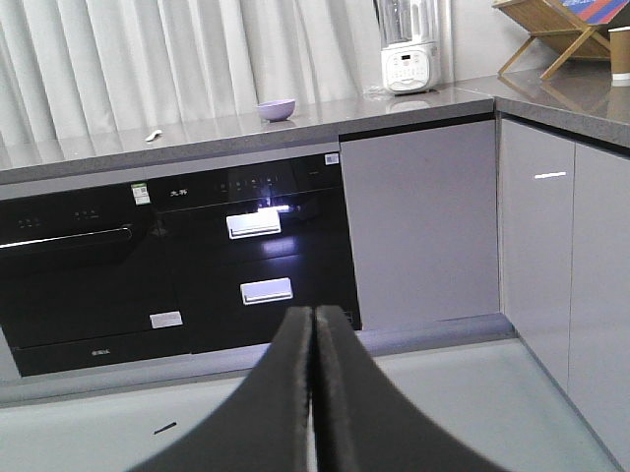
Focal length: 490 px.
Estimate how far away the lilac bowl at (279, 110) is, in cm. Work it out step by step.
True span ≈ 11.9 cm
Edge pixels: (259, 114), (295, 108)
Span in the image = √((295 − 259)² + (114 − 108)²) = 36 px
Depth = focal length × true span ÷ span in the image = 490 × 11.9 ÷ 36 = 162.0 cm
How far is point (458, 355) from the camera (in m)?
1.631
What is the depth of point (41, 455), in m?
1.468
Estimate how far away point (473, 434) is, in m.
1.290
